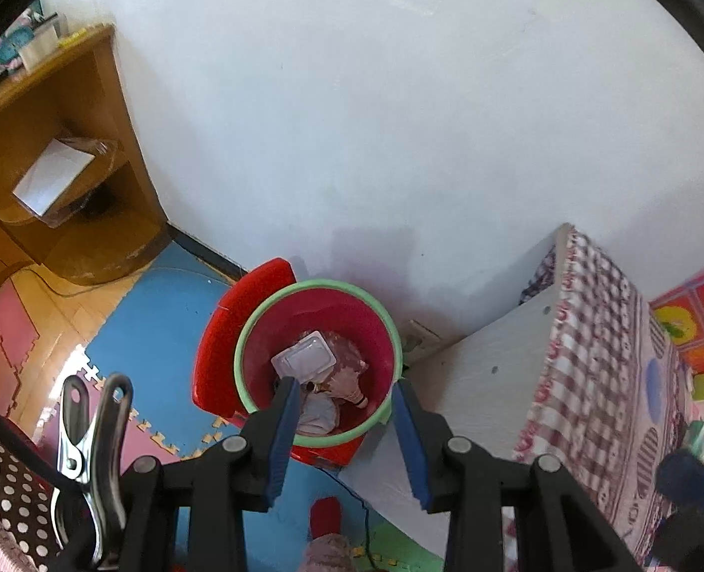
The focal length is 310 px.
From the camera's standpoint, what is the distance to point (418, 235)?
44.0cm

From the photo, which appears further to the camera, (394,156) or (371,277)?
(371,277)

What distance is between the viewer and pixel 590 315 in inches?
8.79

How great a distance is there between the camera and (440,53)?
22.0 cm

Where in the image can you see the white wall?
(381, 117)

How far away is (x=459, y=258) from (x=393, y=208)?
0.400 feet

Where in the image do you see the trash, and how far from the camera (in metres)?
[331, 371], 0.563 metres

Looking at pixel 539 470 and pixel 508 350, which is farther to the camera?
pixel 508 350

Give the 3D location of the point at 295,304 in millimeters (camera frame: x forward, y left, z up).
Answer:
(496, 93, -29)

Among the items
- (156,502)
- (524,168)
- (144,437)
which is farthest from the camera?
(144,437)

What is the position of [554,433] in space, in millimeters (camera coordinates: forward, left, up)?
(163, -145, -101)

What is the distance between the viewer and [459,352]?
0.520m

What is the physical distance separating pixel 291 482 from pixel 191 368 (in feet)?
1.476

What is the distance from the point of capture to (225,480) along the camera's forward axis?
6.2 cm

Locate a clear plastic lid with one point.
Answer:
(304, 360)

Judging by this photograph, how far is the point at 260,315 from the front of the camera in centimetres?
45.3

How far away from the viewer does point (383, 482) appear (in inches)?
18.41

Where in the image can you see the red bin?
(256, 326)

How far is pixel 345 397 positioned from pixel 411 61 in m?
0.533

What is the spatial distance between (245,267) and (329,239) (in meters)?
0.412

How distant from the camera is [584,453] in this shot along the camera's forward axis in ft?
0.532
